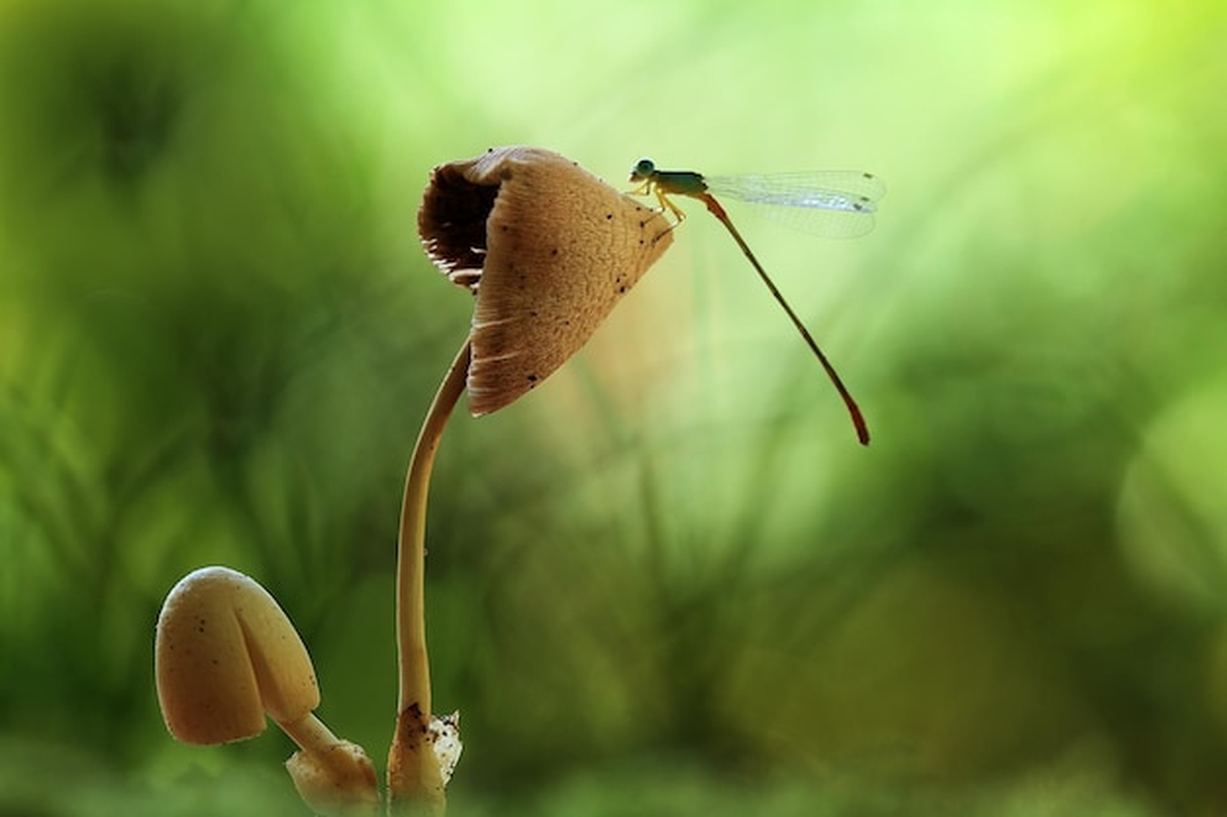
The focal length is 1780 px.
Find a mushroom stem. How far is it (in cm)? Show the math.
Pixel: (412, 616)
Opposite edges: (404, 804), (467, 341)
Apparent size = √((467 − 404)² + (804 − 341)²) = 467 px
Actual size ≈ 4.2 cm
Depth = focal length × actual size / apparent size = 1780 × 4.2 / 467 = 16.0 cm
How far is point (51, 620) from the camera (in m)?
0.21
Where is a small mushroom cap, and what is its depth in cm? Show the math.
Pixel: (228, 659)
Opposite edges: (193, 573), (257, 733)
Apparent size = √((257 − 193)² + (733 − 573)²) = 172 px
Actual size ≈ 1.5 cm
Depth = focal length × actual size / apparent size = 1780 × 1.5 / 172 = 15.5 cm
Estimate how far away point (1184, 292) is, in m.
0.20
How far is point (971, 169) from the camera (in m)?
0.21
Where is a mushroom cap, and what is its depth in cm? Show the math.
Pixel: (534, 259)
Opposite edges: (514, 400), (547, 151)
Apparent size = √((547 − 514)² + (400 − 151)²) = 251 px
Actual size ≈ 2.2 cm
Depth = focal length × actual size / apparent size = 1780 × 2.2 / 251 = 15.6 cm
